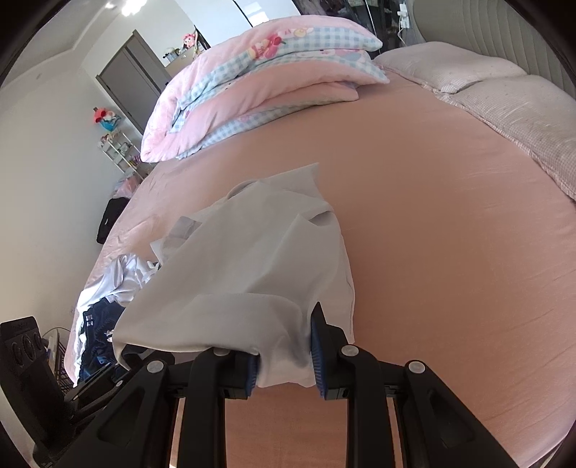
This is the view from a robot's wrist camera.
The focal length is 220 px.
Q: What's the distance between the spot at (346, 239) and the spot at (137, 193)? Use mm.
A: 1235 mm
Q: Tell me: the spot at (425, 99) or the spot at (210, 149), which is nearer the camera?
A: the spot at (425, 99)
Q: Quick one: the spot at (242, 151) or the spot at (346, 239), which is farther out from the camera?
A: the spot at (242, 151)
